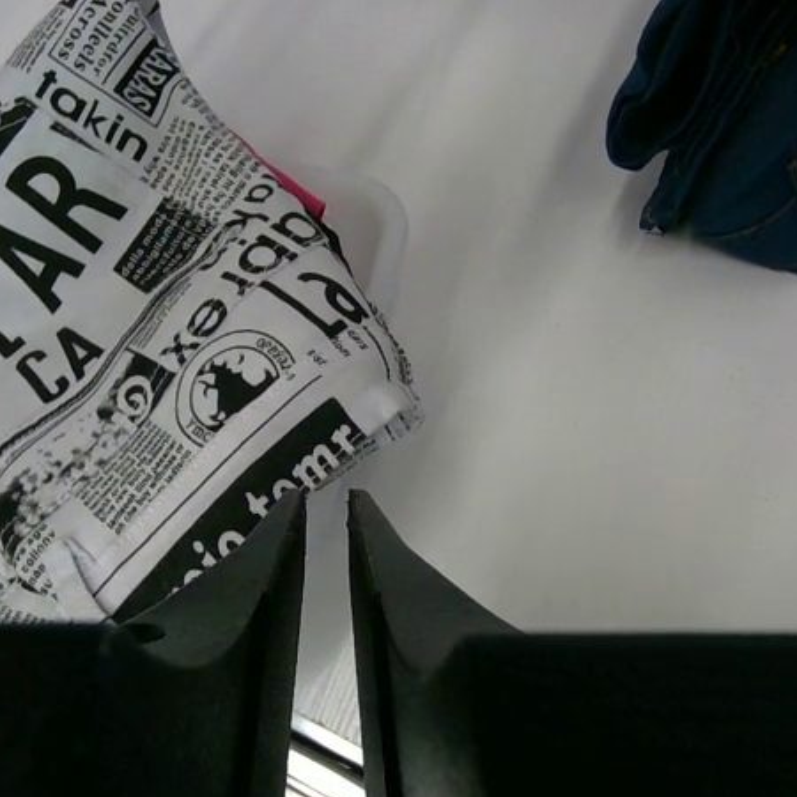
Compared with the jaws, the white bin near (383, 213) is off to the right.
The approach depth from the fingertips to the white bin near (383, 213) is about 0.23m.
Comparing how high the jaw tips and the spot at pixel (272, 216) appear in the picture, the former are lower.
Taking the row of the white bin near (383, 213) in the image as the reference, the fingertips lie below it.
